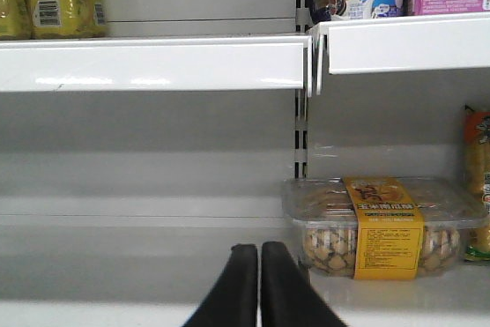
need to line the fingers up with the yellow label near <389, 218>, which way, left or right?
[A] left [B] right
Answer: [B] right
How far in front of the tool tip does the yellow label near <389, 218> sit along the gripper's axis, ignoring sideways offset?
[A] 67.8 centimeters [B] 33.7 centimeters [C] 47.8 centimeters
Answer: [B] 33.7 centimeters
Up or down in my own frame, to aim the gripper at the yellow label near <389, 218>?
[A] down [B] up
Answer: [A] down
